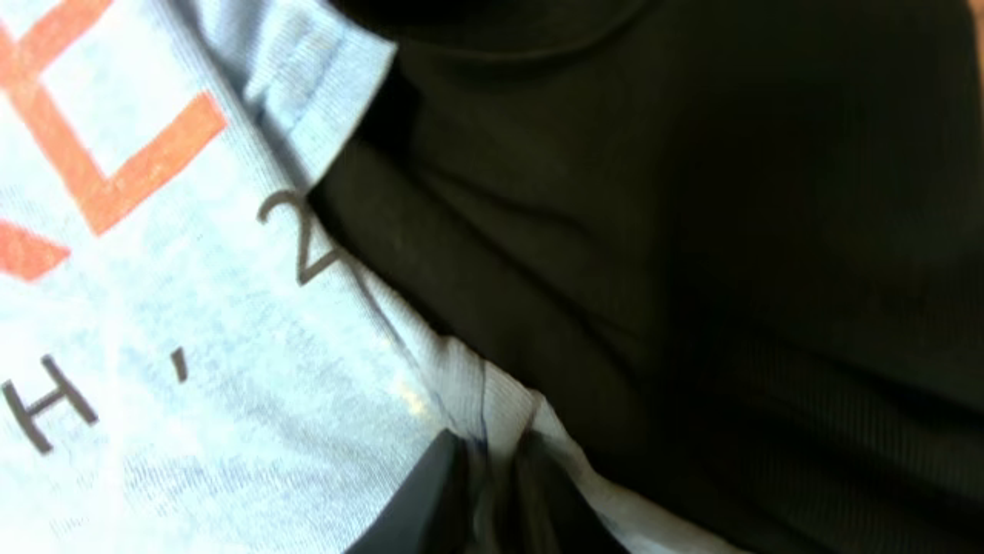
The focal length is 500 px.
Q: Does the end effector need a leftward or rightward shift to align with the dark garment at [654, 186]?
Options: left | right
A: right
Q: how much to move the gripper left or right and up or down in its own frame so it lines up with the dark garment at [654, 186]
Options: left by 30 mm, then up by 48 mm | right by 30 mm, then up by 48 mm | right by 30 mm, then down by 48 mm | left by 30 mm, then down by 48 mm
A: right by 30 mm, then up by 48 mm
